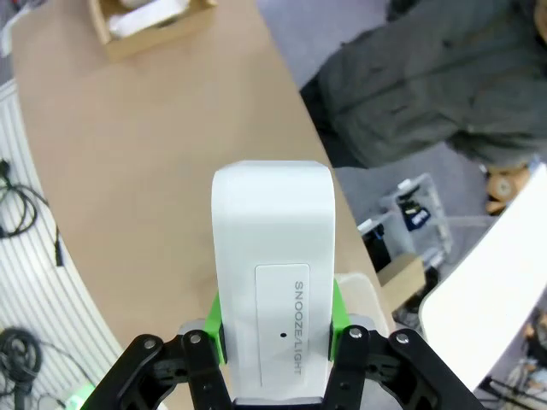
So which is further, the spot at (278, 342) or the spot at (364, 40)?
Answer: spot at (364, 40)
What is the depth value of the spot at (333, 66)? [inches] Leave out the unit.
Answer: 30.7
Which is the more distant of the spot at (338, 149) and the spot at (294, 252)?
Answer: spot at (338, 149)
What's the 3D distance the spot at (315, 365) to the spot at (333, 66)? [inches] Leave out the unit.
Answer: 32.2
